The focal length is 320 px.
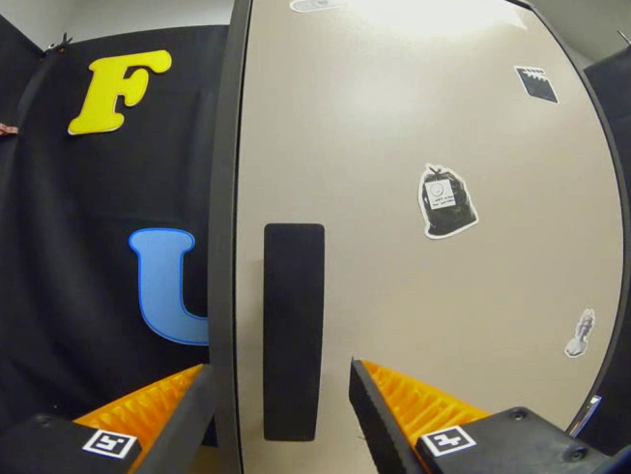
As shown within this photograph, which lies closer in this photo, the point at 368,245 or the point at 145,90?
the point at 368,245

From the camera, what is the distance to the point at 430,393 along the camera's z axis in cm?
10.2

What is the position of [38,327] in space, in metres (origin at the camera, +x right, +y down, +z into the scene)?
(-0.673, 0.268, 0.504)

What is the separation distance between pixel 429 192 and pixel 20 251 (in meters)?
0.87

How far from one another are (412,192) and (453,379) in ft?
0.49

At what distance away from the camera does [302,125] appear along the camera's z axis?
0.629 feet

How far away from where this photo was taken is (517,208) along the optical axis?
0.632 feet

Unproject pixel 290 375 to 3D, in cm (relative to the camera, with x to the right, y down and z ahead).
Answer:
(-1.2, 8.8, 15.7)

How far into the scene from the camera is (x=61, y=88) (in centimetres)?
56.8

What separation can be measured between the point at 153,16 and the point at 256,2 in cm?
89.0

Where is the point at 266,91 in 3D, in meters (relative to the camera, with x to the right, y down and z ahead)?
(-0.032, -0.116, 0.193)

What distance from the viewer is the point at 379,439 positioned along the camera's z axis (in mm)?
85

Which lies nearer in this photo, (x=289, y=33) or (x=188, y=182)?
(x=289, y=33)

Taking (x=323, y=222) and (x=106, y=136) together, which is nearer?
(x=323, y=222)

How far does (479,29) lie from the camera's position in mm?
207

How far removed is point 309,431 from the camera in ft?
0.50

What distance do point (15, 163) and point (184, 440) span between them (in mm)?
920

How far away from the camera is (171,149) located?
0.63 meters

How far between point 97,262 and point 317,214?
631mm

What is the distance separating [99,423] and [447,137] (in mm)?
258

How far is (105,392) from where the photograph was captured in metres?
0.54
